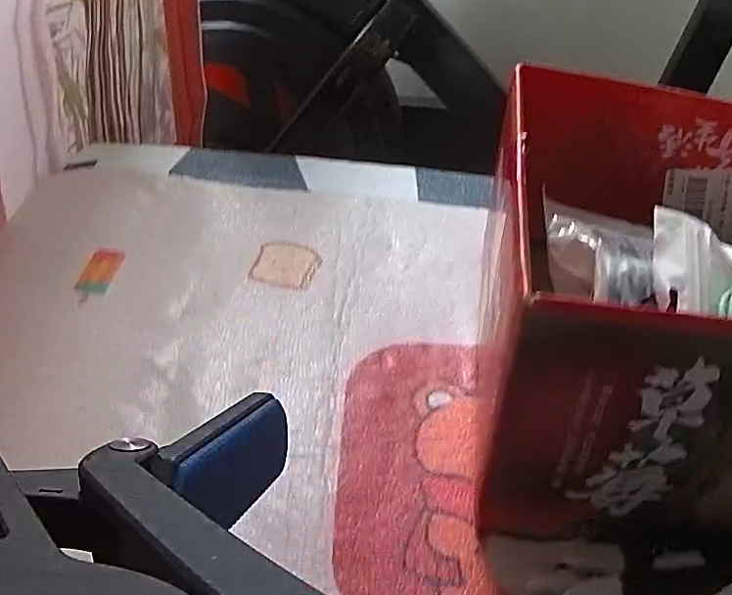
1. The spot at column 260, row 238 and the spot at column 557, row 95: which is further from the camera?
spot at column 260, row 238
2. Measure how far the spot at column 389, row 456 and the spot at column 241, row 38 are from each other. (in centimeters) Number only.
68.7
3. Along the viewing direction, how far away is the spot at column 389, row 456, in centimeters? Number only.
33.9
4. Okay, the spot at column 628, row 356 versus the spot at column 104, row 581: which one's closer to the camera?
spot at column 104, row 581
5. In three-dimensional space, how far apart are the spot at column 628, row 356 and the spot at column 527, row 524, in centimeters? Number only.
10.2
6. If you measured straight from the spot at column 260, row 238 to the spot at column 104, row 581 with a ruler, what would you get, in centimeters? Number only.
41.4
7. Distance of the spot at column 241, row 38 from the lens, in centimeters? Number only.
87.5
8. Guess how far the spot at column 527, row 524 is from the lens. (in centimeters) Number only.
29.6
